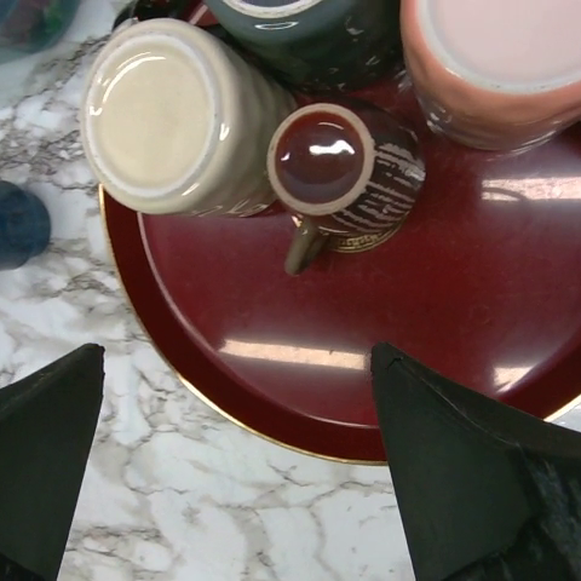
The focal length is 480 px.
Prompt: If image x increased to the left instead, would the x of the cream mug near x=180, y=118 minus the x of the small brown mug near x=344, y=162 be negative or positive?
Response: positive

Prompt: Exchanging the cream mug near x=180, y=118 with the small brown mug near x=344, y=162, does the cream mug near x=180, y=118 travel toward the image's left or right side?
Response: right

